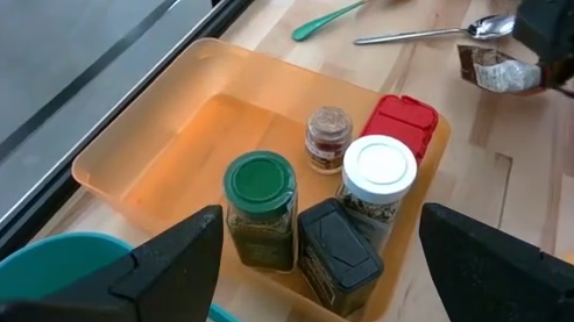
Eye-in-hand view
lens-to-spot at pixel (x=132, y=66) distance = 1888 mm
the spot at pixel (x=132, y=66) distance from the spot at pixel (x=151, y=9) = 472 mm
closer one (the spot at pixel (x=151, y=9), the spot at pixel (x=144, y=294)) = the spot at pixel (x=144, y=294)
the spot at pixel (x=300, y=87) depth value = 366 mm
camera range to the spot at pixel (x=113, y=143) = 338 mm
